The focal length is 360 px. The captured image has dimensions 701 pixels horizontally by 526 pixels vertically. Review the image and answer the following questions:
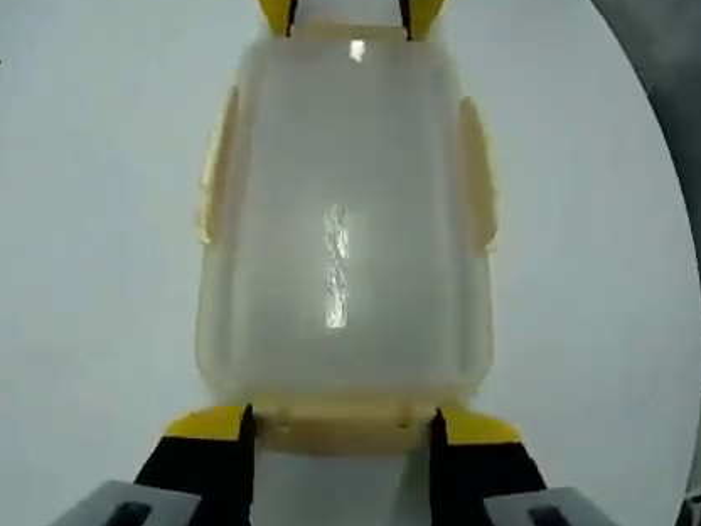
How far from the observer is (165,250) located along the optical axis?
0.484 feet

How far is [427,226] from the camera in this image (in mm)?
137

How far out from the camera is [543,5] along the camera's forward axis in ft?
0.68

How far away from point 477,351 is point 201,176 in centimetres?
14.6

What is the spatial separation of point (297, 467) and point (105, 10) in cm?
37.5

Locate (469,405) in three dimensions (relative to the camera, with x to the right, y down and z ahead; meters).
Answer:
(0.048, 0.058, 0.131)

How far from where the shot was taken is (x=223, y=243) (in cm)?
13.7

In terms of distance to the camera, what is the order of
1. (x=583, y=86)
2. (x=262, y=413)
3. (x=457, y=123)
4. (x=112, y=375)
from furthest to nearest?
(x=583, y=86) > (x=457, y=123) > (x=112, y=375) > (x=262, y=413)

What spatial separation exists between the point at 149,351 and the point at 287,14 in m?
0.17

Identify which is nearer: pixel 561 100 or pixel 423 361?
pixel 423 361

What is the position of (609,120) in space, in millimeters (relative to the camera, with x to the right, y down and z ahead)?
(170, -90, 174)

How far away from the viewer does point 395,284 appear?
5.19 inches

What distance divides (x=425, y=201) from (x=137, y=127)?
0.16 m

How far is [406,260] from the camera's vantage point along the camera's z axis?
0.13m

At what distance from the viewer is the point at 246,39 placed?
0.18 metres

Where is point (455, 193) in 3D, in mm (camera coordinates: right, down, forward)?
(44, -29, 143)

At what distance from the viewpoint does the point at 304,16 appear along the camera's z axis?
0.620ft

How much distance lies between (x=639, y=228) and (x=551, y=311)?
8.6 cm

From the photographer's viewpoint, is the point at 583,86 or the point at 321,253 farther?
the point at 583,86

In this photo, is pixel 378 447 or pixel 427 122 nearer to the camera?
pixel 378 447

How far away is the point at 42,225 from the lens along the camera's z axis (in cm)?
15.0

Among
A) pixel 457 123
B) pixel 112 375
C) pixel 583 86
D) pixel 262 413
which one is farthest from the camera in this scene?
pixel 583 86

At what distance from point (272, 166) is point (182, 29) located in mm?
152
